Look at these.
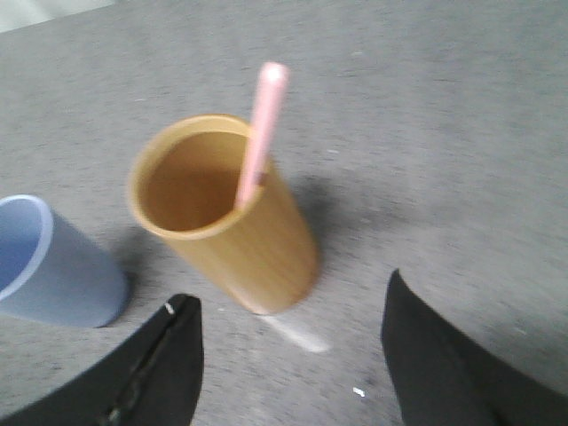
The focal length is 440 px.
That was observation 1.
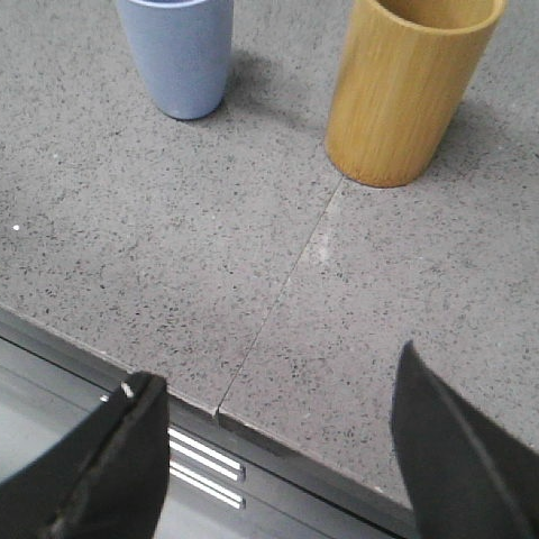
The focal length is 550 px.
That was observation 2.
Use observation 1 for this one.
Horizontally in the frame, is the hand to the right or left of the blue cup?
right
